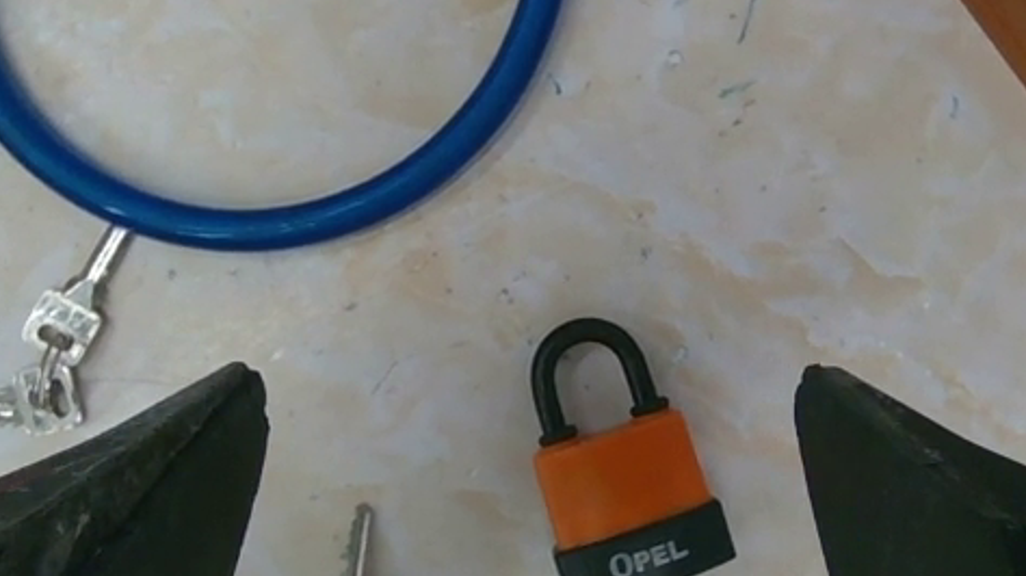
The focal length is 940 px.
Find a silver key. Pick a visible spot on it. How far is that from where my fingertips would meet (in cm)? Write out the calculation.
Where the fingertips would meet: at (538, 383), depth ~ 14.9 cm
Silver key: at (61, 328), depth ~ 25.6 cm
Ahead = object depth - fingertip depth = 25.6 - 14.9 = 10.7 cm
Right of the fingertips ~ -13.4 cm
Down from the fingertips ~ 0.0 cm
Distance = sqrt(ahead**2 + right**2 + down**2) = sqrt(10.7**2 + (-13.4)**2 + 0.0**2) = 17.1 cm
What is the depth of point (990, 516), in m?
0.086
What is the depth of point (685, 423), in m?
0.250
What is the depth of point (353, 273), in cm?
26.3
